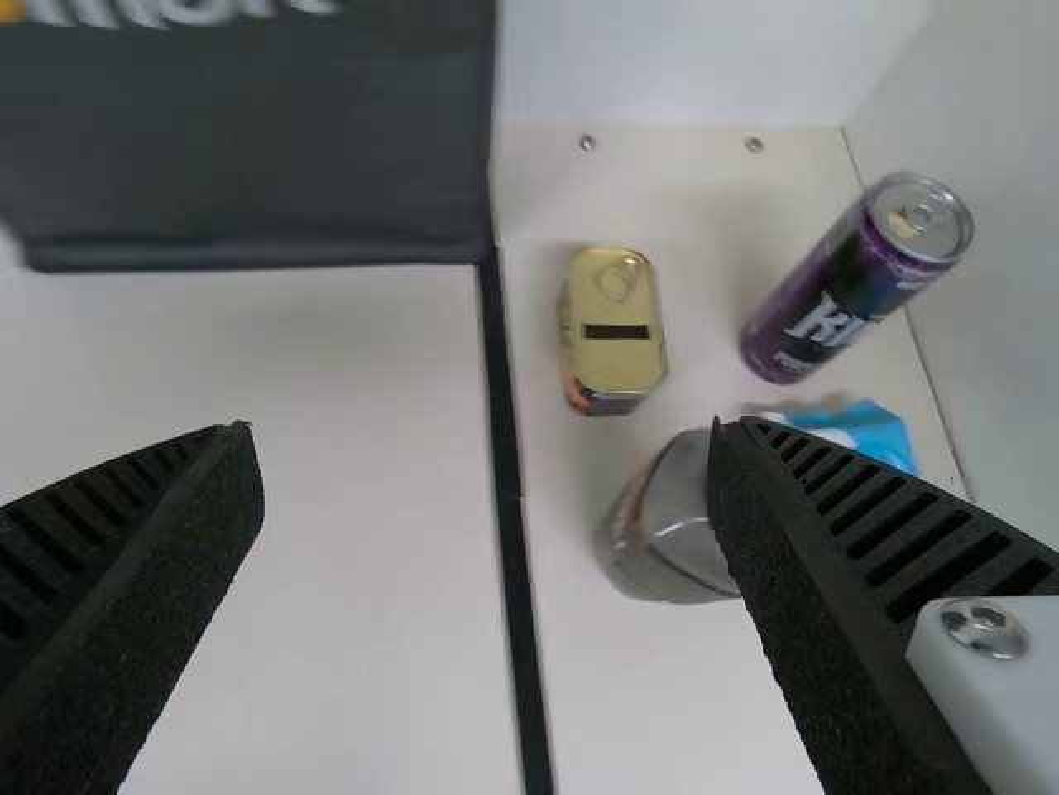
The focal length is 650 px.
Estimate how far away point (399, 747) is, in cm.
34.0
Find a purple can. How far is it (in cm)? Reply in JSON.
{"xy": [905, 231], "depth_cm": 32.0}
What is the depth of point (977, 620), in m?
0.062
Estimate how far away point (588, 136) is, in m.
0.515
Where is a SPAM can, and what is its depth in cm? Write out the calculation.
Pixel: (613, 351)
Opposite edges: (607, 248), (616, 415)
Span in pixels = sqrt((616 - 607)^2 + (415 - 248)^2) = 167 px
Actual span ≈ 10.7 cm
Distance = focal length * actual span / span in pixels = 650 * 10.7 / 167 = 41.6 cm
